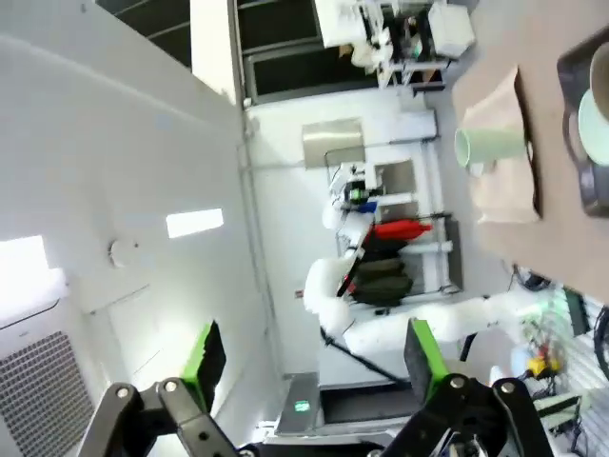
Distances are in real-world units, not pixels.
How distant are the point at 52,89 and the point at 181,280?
1.671 m

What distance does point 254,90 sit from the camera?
14.097ft

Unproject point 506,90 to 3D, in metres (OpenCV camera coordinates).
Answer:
(0.472, -0.348, 0.678)

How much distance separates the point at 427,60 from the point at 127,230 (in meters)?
2.866

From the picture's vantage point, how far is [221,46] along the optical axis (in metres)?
3.903

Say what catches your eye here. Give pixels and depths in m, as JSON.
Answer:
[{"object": "mint cup", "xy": [491, 145], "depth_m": 0.675}]

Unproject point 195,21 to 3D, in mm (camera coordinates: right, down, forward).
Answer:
(-1522, -2902, 3848)

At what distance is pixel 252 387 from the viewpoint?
3.580 m

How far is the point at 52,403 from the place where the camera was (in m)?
1.124

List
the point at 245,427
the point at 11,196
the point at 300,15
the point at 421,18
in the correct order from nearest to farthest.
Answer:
the point at 11,196, the point at 421,18, the point at 245,427, the point at 300,15

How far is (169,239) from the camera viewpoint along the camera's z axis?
246.8 centimetres

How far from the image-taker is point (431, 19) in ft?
7.907

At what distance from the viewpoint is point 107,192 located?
5.911 feet

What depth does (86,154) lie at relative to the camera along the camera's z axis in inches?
64.19

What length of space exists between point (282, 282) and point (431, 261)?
1993 mm

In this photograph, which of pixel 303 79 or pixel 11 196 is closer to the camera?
pixel 11 196

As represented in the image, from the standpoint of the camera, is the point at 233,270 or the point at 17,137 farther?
the point at 233,270

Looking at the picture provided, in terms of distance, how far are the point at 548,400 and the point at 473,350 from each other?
3322 millimetres
